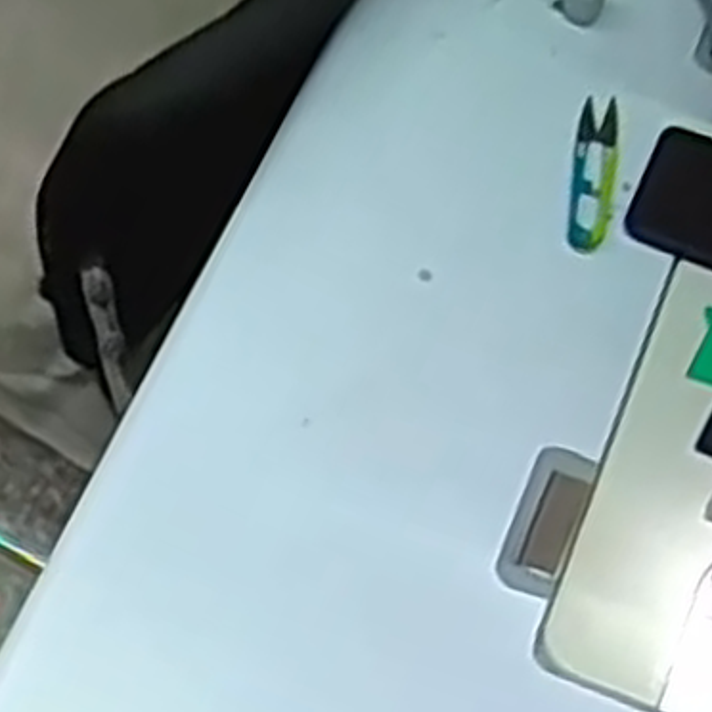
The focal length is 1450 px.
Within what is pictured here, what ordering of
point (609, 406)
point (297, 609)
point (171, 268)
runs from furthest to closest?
1. point (171, 268)
2. point (609, 406)
3. point (297, 609)

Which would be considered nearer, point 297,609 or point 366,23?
point 297,609

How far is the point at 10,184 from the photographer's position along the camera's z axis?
1.059m

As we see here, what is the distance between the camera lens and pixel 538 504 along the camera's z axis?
695mm

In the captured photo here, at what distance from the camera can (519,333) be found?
29.17 inches

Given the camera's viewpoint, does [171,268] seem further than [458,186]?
Yes

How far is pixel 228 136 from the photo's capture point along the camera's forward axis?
79.2 centimetres

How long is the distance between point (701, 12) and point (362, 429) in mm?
320

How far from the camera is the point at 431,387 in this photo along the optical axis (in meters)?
0.714

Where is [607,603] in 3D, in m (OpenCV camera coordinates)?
(0.116, 0.114, 0.666)

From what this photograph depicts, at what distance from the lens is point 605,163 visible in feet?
2.587

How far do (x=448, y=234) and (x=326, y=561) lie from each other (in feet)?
0.631

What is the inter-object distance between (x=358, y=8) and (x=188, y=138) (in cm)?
13.3

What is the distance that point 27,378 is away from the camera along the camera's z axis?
1.069 m

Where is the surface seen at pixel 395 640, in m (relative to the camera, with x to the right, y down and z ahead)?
(0.018, 0.129, 0.649)

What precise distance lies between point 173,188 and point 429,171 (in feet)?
0.491

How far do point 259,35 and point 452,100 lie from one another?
0.360 feet

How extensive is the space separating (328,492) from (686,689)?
0.616ft

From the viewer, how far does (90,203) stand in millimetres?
835

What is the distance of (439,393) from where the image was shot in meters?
0.712

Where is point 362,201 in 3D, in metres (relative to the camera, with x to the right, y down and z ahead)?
(0.003, -0.079, 0.767)

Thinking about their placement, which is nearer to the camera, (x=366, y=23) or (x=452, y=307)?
(x=452, y=307)

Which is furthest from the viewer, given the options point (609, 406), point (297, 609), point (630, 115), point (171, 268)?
point (171, 268)
